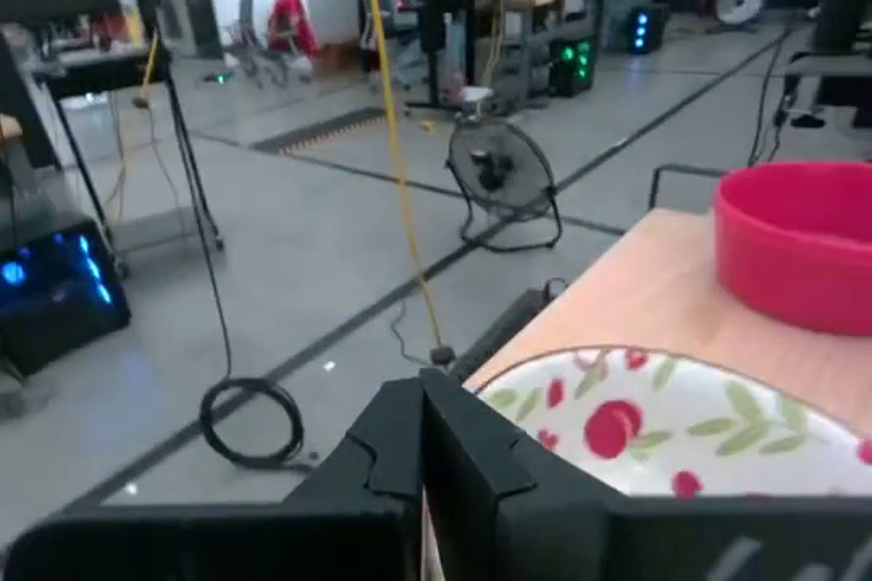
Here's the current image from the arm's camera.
What's the forward offset of the red mini bowl at (795, 208) from the fingertips along the tool axis? Answer: roughly 21.4 centimeters
Is the red mini bowl at (795, 208) located on the left relative to the gripper in this image? Answer: no
